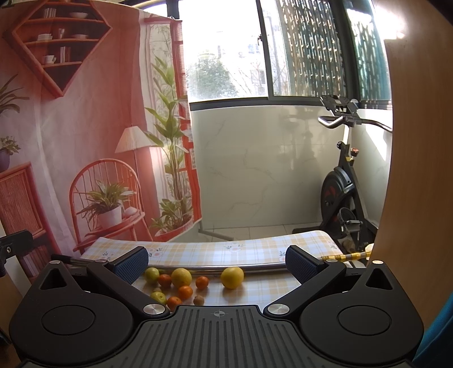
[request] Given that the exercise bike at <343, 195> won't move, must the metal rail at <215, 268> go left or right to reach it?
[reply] Right.
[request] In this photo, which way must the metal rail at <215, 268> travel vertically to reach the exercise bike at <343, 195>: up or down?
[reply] Up.
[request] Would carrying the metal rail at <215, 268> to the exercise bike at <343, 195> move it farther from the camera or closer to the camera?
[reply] Farther.
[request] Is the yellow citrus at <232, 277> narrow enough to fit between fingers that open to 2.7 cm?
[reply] Nope.
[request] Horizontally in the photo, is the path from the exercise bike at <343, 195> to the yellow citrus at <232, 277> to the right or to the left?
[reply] Left.
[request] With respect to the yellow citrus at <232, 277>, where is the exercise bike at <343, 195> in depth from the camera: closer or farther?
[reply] Farther.
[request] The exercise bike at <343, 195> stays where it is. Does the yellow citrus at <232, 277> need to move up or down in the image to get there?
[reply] Up.
